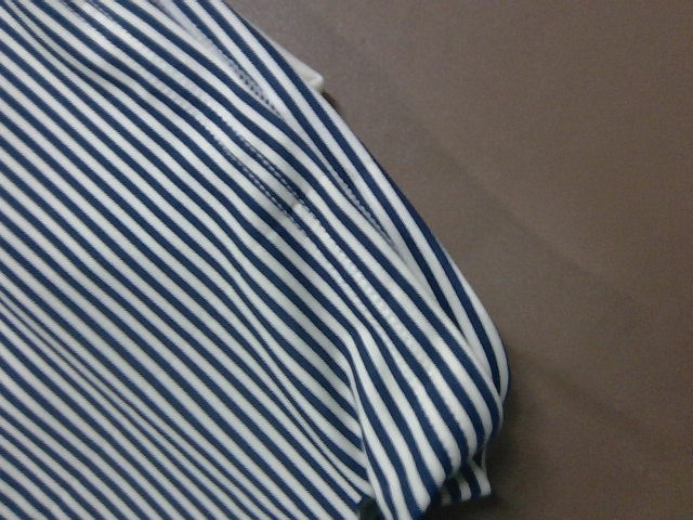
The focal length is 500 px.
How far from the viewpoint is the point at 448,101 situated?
17.9cm

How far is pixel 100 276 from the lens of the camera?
7.08 inches

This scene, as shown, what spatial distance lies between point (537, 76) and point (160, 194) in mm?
140

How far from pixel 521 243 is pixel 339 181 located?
68 millimetres

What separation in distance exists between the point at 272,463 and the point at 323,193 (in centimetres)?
9.6

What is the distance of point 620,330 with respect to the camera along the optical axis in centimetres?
17.5

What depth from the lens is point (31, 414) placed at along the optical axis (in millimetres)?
184

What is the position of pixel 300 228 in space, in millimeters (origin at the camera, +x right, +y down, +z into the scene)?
(-16, -10, 165)

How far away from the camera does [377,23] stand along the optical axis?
0.592ft

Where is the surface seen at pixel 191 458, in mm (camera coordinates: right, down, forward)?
(-56, 72, 179)

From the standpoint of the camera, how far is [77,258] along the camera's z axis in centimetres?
18.0

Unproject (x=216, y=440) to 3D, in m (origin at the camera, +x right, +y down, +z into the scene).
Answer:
(-0.047, 0.064, 0.177)

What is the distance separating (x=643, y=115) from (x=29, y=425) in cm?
24.8

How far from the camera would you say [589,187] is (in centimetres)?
17.6

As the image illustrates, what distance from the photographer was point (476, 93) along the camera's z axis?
0.18m

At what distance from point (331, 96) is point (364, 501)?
142 mm

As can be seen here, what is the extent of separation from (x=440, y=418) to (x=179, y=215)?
0.366 feet

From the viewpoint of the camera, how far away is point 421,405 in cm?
15.3
